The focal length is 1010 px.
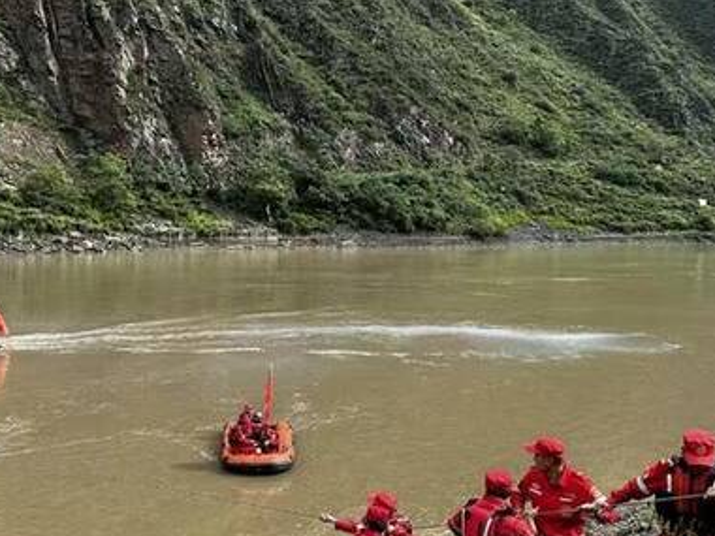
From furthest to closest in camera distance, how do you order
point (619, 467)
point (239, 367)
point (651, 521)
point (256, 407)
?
point (239, 367)
point (256, 407)
point (619, 467)
point (651, 521)

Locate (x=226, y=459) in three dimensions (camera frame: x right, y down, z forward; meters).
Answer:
(-2.42, 3.56, 18.48)

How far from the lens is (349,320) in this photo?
3928 centimetres

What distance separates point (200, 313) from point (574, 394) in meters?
17.6

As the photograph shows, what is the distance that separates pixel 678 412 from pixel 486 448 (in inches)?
257

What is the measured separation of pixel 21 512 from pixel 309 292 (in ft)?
107

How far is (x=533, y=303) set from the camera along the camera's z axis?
46.9 metres

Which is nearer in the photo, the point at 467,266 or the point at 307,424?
the point at 307,424

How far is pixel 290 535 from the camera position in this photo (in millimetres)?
15478

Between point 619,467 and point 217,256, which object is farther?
point 217,256

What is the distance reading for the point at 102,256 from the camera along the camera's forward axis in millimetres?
65652

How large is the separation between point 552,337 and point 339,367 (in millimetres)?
10098

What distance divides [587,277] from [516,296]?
12.9 metres

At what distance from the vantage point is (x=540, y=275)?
62.0m

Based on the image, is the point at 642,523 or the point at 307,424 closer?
the point at 642,523

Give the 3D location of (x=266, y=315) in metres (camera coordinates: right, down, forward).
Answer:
(-3.66, 1.89, 40.21)

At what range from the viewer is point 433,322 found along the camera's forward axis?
3957 centimetres

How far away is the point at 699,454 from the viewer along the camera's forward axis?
837 cm

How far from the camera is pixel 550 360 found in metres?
32.1

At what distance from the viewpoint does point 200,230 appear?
260 ft

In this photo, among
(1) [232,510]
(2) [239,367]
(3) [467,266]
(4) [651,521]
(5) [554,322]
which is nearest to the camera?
(4) [651,521]

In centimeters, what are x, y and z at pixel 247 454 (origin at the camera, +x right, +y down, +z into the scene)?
(-204, 345, 1851)

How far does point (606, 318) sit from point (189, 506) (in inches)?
1147
